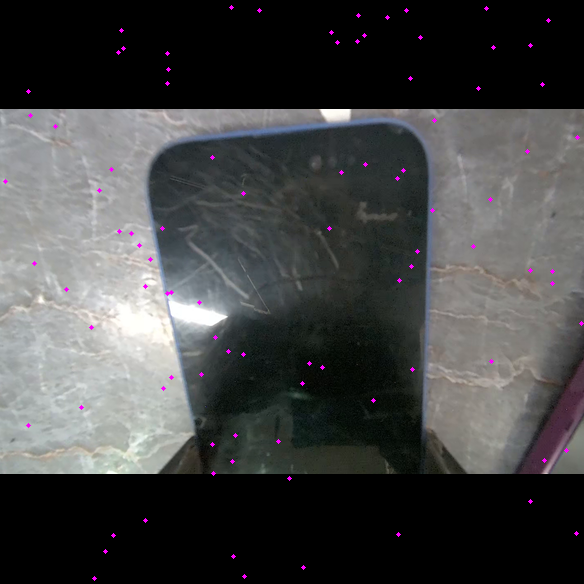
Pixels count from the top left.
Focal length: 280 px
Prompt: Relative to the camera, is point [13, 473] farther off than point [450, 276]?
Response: Yes

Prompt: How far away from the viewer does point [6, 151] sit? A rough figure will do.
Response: Looks like 0.08 metres.

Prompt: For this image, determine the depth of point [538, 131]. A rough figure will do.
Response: 0.07 metres from the camera.

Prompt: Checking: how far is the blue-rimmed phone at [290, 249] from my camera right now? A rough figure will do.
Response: 0.07 metres or so.

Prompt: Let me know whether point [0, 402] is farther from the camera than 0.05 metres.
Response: Yes

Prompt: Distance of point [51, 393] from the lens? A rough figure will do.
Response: Its depth is about 0.10 metres.

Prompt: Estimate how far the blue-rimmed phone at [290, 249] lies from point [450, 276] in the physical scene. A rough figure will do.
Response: The distance is about 0.05 metres.

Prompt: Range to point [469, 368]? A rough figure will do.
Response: About 0.09 metres from the camera.

